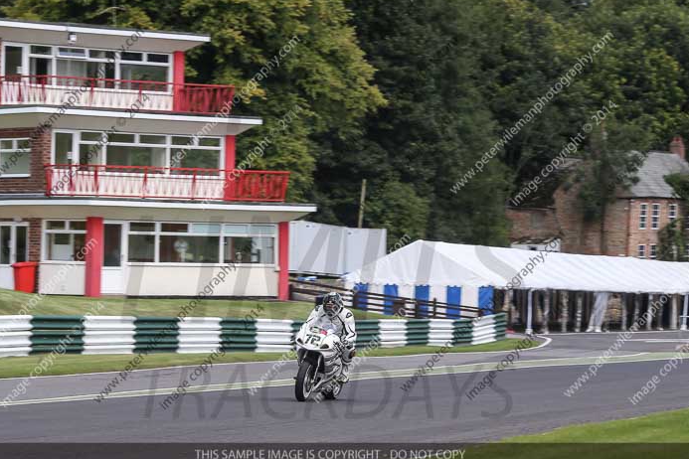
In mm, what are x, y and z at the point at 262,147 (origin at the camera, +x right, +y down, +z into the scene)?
(-3175, -3194, 47307)

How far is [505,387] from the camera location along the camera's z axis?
69.6 feet

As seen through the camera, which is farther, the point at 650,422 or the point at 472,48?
the point at 472,48

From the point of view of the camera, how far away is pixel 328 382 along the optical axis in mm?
17823

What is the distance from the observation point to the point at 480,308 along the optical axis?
48167mm

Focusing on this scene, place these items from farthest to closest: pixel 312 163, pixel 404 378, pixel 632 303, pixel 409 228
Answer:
pixel 632 303
pixel 409 228
pixel 312 163
pixel 404 378

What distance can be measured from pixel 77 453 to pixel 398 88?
4872 cm

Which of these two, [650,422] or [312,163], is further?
[312,163]

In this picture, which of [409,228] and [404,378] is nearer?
[404,378]

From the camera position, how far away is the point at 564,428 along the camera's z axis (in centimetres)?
1490

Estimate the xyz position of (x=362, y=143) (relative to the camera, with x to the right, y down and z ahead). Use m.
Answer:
(0.86, -4.13, 58.40)

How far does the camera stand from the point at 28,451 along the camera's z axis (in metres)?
11.9

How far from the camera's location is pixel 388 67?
5888 cm

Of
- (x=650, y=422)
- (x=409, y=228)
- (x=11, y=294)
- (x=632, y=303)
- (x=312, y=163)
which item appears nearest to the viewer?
(x=650, y=422)

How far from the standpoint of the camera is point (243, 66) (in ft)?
157

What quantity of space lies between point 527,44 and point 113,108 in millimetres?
41065

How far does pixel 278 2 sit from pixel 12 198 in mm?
13298

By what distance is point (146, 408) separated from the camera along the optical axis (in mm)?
16184

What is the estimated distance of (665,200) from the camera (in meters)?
75.6

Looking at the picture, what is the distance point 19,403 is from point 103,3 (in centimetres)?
3260

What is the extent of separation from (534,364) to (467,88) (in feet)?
124

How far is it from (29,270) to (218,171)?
7.16 meters

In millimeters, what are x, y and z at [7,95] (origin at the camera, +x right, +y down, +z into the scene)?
(-10898, -4324, 39193)
